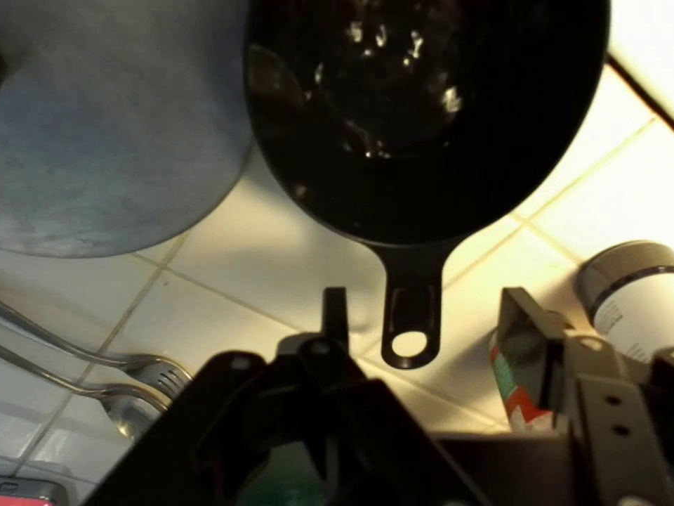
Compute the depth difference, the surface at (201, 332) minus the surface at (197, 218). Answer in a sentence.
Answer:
The gap is 3.0 inches.
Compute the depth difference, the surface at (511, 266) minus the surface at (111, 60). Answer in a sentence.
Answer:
The gap is 3.5 inches.
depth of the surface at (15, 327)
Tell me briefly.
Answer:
Roughly 9.7 inches from the viewpoint.
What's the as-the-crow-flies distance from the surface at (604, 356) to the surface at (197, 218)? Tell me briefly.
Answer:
Looks like 5.1 inches.
